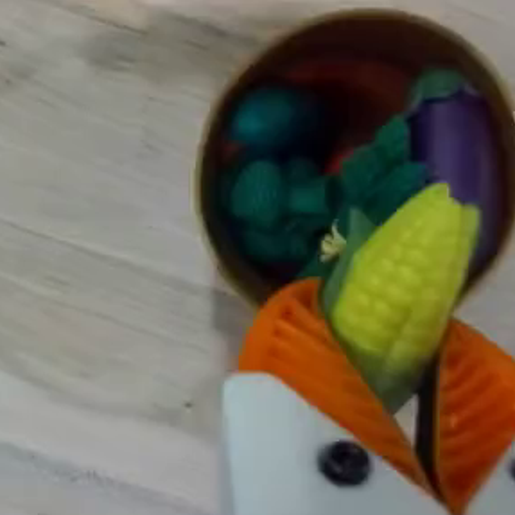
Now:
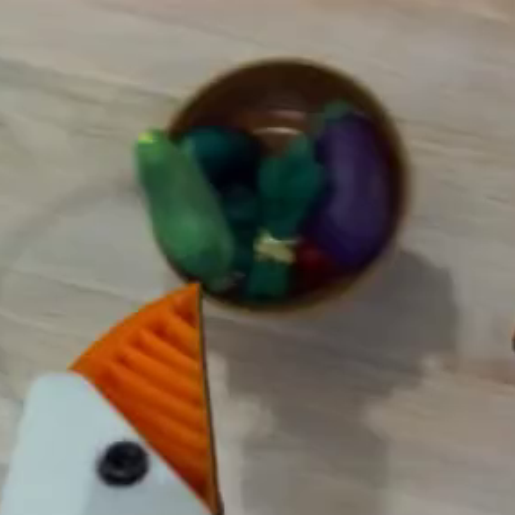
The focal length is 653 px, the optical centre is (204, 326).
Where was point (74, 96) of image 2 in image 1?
[98, 8]
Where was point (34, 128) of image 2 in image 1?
[46, 47]
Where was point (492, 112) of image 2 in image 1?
out of view
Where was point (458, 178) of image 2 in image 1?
out of view
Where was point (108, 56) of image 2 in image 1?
out of view
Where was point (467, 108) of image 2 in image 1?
out of view
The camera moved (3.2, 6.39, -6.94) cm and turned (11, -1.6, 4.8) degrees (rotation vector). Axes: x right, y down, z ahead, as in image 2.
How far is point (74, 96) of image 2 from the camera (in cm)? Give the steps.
Same point in image 1: (98, 8)
Lens distortion: small
With the camera's turn undone = (98, 8) rotated by (-11, 1.6, -4.8) degrees = (104, 161)
Parallax in y = 161 - 96 = 65 px
Pixels from centre = 161 - 326 = -165 px
Depth = (focal length * move down - pixels from centre * move ahead) / parallax = (653 * 6.39 - (-165) * (-6.94)) / 65 = (4172.67 - 1145.1) / 65 = 3027.57 / 65 = 46.6 cm
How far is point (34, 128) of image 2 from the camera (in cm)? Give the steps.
Same point in image 1: (46, 47)
Lens distortion: small
With the camera's turn undone = (46, 47) rotated by (-11, 1.6, -4.8) degrees = (57, 199)
Parallax in y = 199 - 128 = 71 px
Pixels from centre = 199 - 326 = -127 px
Depth = (focal length * move down - pixels from centre * move ahead) / parallax = (653 * 6.39 - (-127) * (-6.94)) / 71 = (4172.67 - 881.38) / 71 = 3291.29 / 71 = 46.4 cm
